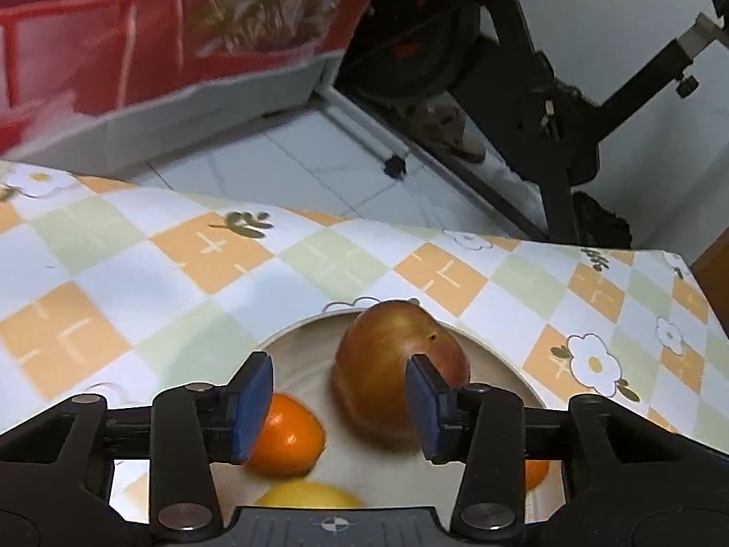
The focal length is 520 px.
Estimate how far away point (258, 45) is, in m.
0.931
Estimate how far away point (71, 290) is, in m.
0.253
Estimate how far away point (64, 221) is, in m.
0.281
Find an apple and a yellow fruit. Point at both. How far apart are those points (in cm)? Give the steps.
Apple: pixel (375, 351), depth ≈ 22.1 cm
Yellow fruit: pixel (295, 494), depth ≈ 17.3 cm
Offset in the image plane ≈ 5.6 cm
Depth offset = 22.1 − 17.3 = 4.8 cm
Distance = √(offset in the image plane² + depth offset²) = √(5.6² + 4.8²) = 7.4 cm
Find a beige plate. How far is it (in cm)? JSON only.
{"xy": [382, 478], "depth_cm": 23.5}
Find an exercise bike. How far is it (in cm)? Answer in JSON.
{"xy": [417, 43], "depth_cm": 114.8}
